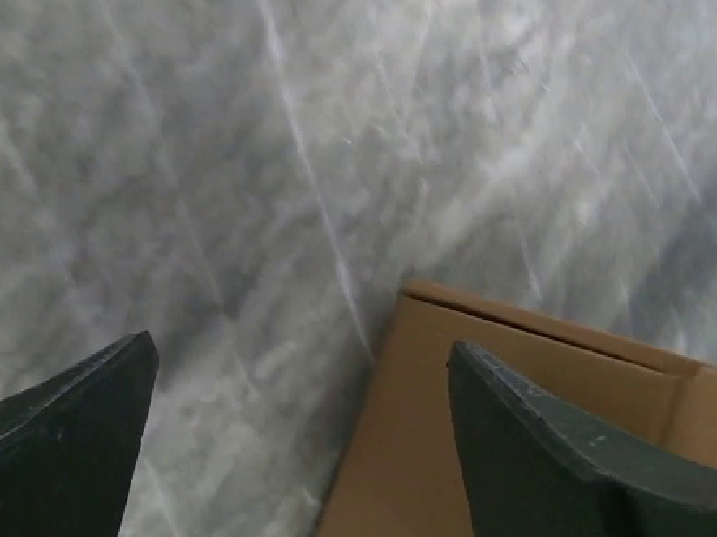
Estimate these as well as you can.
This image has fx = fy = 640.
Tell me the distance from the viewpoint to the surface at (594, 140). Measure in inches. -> 10.0 inches
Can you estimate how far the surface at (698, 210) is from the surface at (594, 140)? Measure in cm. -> 8.2 centimetres
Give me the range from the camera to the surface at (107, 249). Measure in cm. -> 16.1 centimetres
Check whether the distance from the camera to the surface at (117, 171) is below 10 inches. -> yes
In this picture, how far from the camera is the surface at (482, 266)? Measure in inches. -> 9.2 inches
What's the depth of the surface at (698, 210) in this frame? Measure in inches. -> 11.8 inches
